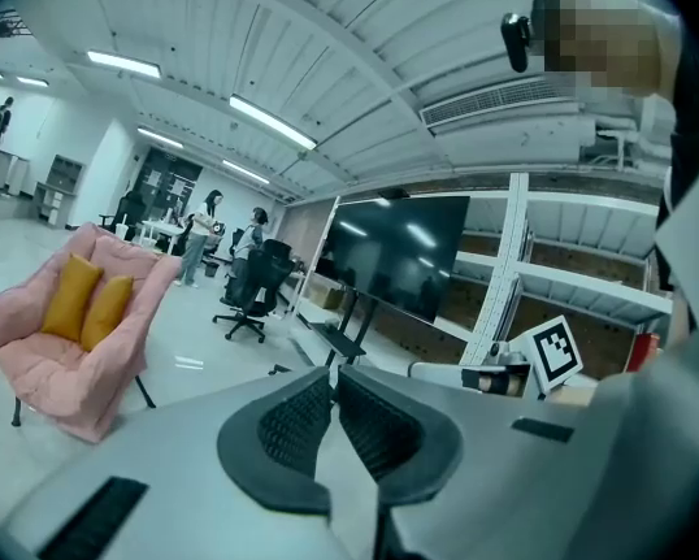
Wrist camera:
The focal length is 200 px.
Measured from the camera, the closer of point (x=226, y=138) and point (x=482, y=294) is point (x=482, y=294).
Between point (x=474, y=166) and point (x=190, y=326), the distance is 10.7 ft.
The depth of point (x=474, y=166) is 5.3 ft.
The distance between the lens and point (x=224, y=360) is 4.7 ft.
